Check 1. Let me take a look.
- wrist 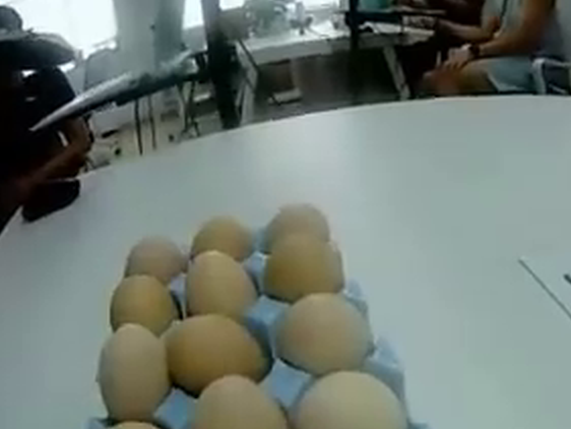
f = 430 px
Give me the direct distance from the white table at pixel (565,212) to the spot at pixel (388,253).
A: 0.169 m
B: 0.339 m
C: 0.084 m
A
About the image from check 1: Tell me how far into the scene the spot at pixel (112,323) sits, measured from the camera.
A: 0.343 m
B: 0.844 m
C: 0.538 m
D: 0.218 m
D
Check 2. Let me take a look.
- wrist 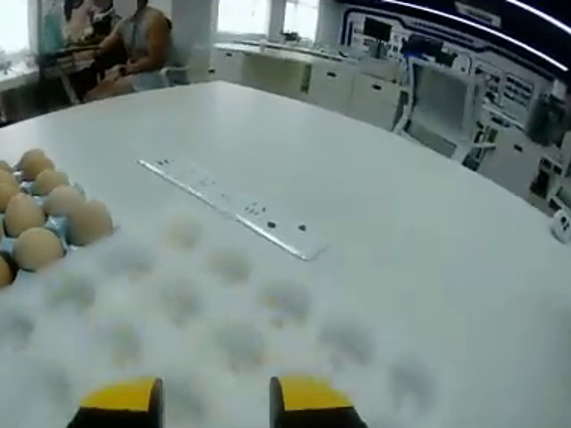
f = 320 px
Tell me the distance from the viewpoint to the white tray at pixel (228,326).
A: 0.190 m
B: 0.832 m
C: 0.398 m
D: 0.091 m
A
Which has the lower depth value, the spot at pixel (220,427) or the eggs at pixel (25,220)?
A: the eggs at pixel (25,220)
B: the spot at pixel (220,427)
B
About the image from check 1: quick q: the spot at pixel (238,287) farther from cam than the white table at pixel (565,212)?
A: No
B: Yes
A
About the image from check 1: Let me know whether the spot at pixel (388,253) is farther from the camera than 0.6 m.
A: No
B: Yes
A
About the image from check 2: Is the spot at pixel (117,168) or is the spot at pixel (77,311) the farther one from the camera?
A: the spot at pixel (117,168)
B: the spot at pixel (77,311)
A
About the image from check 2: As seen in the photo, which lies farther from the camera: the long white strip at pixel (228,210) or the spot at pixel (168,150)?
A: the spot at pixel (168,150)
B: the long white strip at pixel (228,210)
A
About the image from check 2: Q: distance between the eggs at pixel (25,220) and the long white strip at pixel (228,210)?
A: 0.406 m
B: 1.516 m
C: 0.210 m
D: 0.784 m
C
